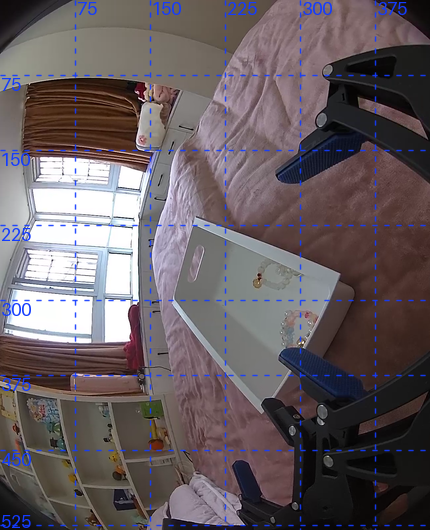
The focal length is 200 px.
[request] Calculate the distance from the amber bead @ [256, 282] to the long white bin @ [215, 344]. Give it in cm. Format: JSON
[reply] {"estimate_cm": 13.4}
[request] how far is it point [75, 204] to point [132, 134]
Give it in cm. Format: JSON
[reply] {"estimate_cm": 137.3}
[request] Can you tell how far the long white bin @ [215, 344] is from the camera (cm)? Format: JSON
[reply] {"estimate_cm": 29.6}
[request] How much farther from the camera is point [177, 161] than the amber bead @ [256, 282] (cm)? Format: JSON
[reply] {"estimate_cm": 37.5}
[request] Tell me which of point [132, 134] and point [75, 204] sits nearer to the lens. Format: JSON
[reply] {"estimate": "point [132, 134]"}
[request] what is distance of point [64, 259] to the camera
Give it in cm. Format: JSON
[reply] {"estimate_cm": 210.4}
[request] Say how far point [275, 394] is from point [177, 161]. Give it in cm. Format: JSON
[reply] {"estimate_cm": 82.3}
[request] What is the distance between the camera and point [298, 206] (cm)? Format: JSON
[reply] {"estimate_cm": 29.3}
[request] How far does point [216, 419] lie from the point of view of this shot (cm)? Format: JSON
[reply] {"estimate_cm": 51.4}
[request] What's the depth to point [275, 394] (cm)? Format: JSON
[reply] {"estimate_cm": 18.6}
